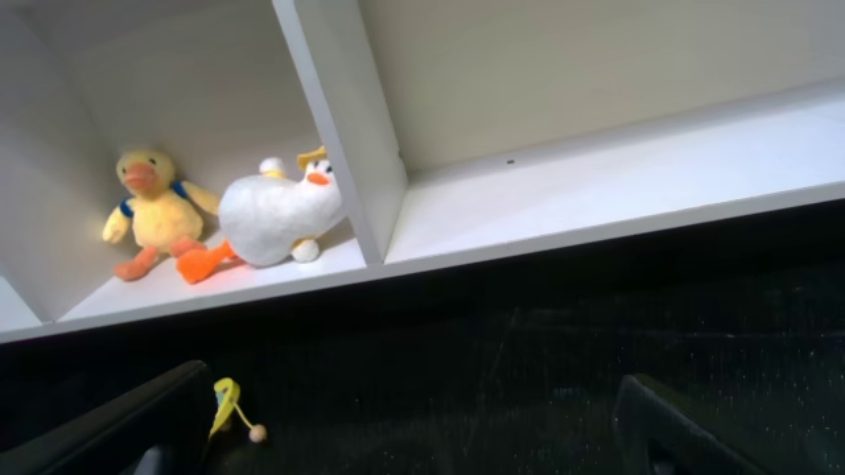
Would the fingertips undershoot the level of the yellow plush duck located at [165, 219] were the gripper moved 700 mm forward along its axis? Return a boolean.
false
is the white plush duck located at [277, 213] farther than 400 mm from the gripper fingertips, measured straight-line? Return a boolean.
false
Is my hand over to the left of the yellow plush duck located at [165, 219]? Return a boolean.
false
